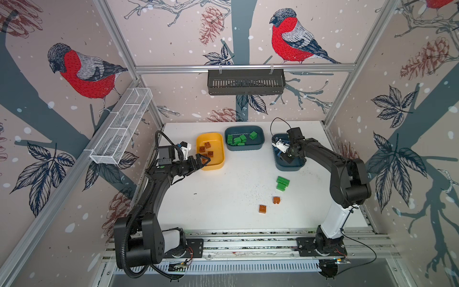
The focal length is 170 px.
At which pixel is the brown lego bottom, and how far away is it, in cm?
(262, 208), 84.0 cm
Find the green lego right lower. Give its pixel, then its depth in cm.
(280, 186), 92.6 cm
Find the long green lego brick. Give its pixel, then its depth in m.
(230, 136), 1.144 m
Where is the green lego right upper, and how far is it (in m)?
(282, 180), 0.942 m
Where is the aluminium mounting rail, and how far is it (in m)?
(253, 245), 0.761 m
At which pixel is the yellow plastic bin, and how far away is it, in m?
(211, 145), 1.109 m
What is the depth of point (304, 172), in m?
0.99
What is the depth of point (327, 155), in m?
0.60
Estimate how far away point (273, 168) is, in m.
1.01
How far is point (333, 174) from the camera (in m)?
0.53
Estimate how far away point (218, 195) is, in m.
0.91
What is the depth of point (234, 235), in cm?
80.2
